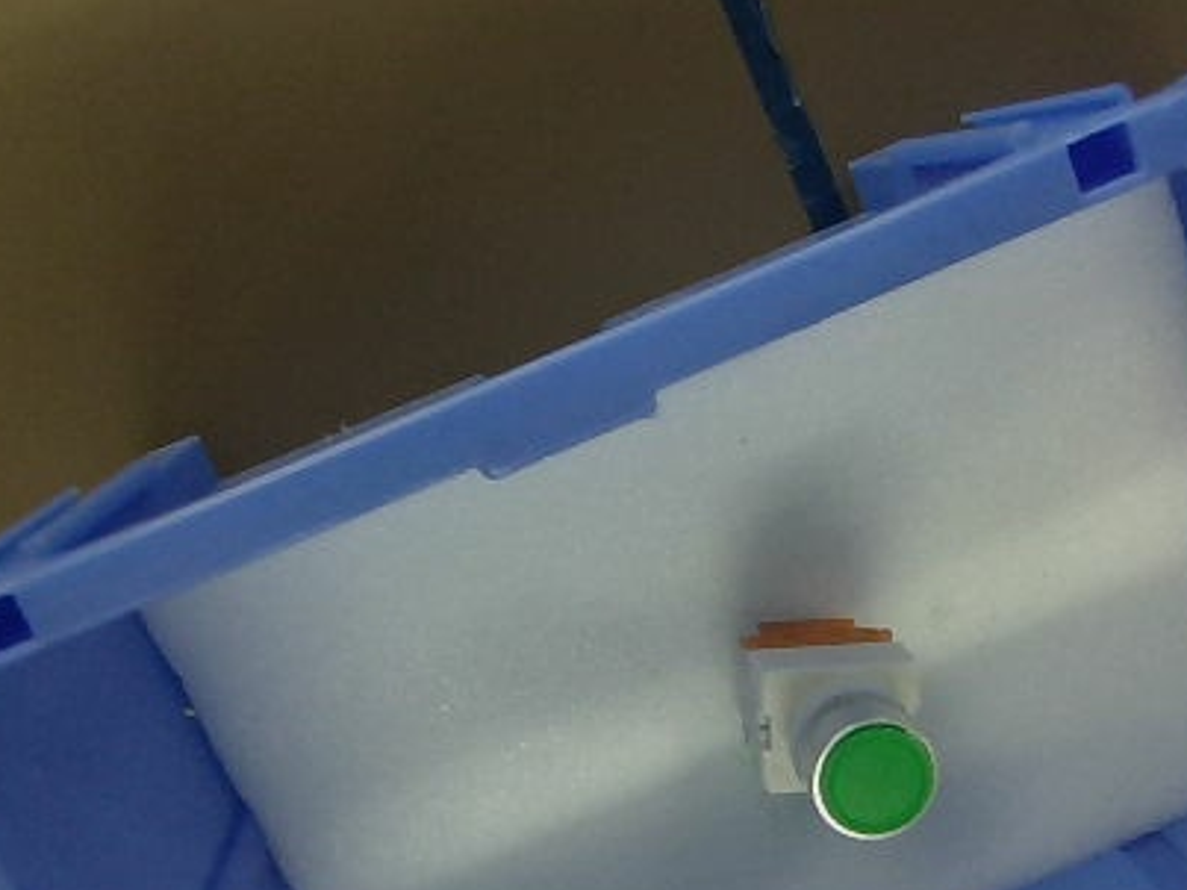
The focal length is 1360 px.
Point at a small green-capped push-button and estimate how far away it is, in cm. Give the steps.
Location: (876, 776)
Edge pixels: (817, 780), (938, 780)
Apparent size = 938 - 817 = 121 px
True size ~ 3.0 cm
Distance from the camera = focal length * true size / apparent size = 1360 * 3.0 / 121 = 33.7 cm
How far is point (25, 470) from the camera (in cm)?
36.2
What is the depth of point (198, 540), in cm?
22.0
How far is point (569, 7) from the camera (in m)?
0.351
